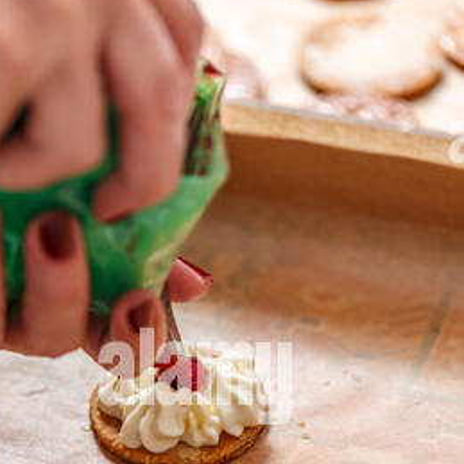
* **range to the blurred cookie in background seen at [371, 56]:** 0.816 metres
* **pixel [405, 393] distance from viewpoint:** 0.578 metres
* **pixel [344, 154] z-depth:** 0.619 metres
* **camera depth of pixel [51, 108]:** 0.394 metres
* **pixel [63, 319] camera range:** 0.457 metres
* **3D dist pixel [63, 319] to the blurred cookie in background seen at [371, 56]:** 0.409 metres
